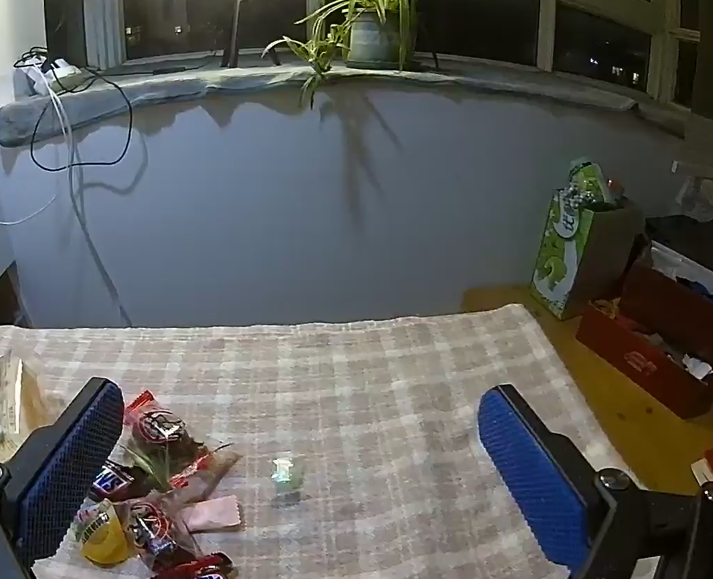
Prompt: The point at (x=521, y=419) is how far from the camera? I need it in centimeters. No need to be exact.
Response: 9 centimeters

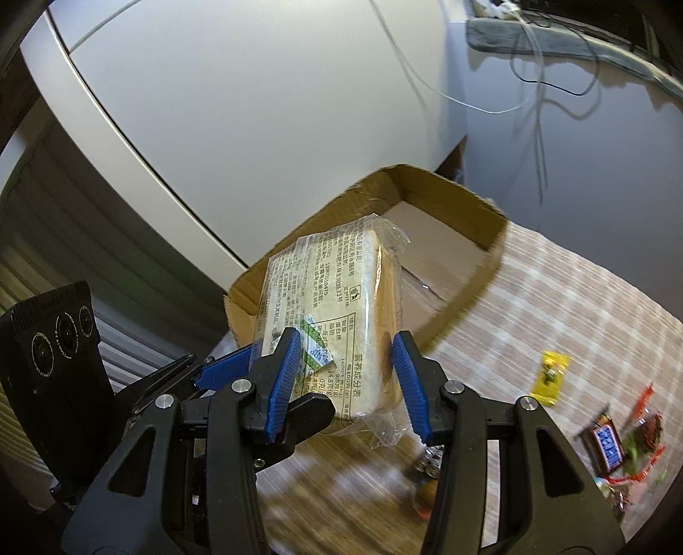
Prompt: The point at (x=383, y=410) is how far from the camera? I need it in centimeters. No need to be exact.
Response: 10 centimeters

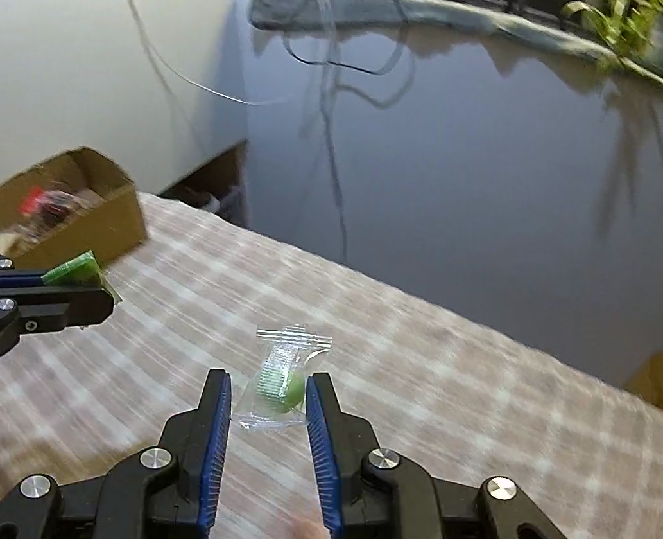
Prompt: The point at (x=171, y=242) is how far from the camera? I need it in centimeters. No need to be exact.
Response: 34 centimeters

